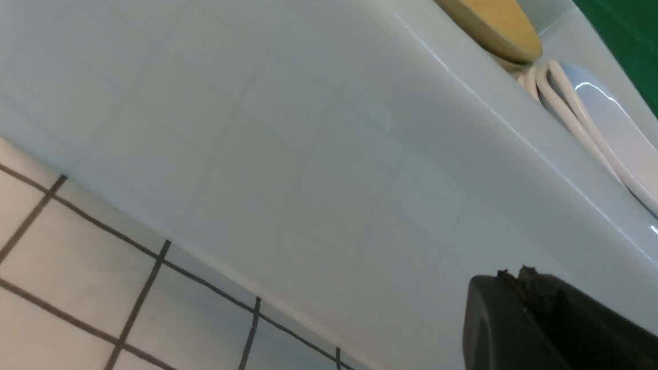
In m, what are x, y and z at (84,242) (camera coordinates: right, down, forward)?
(-0.097, 0.023, 0.202)

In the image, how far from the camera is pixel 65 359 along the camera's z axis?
0.173 meters

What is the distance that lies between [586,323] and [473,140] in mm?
57

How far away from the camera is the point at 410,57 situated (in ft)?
0.421

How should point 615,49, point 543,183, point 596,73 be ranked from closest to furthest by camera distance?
point 543,183 → point 596,73 → point 615,49

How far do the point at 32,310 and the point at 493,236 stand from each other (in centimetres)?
15.6

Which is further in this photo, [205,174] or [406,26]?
[205,174]

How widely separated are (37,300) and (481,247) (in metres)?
0.153

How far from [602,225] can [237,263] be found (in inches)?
5.56

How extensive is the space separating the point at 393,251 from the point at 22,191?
144 mm

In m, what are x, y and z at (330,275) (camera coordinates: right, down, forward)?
(0.001, 0.037, 0.210)

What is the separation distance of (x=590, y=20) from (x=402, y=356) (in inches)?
22.92

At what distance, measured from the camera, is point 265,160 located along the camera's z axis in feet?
0.553

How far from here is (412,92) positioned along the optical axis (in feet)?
0.429

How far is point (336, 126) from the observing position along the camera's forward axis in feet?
0.486

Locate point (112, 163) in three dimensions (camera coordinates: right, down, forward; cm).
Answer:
(-8.3, -0.8, 19.5)

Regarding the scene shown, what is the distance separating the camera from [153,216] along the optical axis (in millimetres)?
216

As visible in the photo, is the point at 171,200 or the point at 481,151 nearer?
the point at 481,151

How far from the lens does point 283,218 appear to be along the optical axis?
0.189 meters

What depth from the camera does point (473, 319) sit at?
0.369 feet

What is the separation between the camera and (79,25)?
0.151 meters

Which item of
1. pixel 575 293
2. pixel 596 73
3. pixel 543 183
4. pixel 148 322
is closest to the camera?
pixel 575 293

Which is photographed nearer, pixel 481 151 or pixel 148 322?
pixel 481 151
